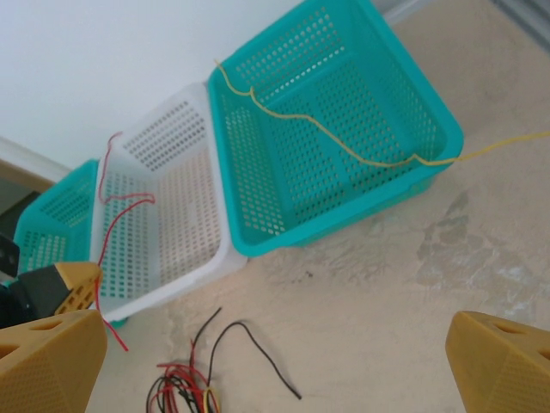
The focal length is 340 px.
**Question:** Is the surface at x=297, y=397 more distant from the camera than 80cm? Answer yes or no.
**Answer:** no

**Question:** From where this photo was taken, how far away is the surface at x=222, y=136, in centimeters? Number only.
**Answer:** 48.2

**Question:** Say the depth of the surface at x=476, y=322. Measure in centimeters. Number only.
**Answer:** 8.2

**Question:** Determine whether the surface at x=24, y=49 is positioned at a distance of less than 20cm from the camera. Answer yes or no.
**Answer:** no

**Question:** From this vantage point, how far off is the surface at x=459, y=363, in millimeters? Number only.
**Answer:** 89

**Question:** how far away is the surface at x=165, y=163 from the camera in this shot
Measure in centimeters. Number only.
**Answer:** 68.2

